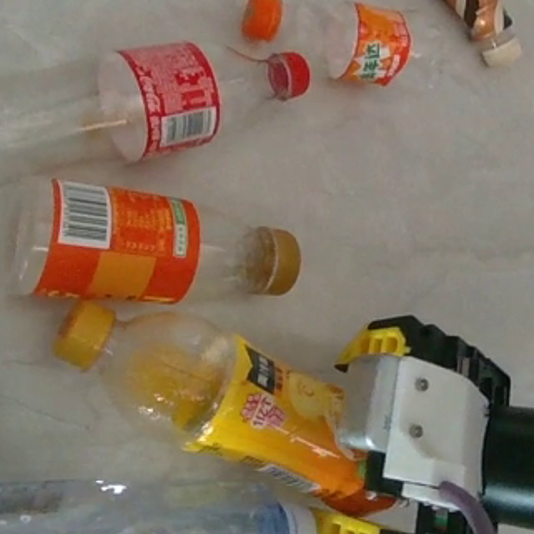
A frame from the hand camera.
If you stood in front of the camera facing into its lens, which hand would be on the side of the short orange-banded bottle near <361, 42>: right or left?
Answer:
Left
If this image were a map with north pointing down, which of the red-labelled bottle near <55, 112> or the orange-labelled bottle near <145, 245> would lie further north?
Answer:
The orange-labelled bottle
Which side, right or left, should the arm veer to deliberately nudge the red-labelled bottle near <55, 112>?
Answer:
Left
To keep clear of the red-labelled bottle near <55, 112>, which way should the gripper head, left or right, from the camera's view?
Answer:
Right
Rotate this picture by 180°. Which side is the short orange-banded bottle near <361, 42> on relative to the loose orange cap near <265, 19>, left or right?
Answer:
Left
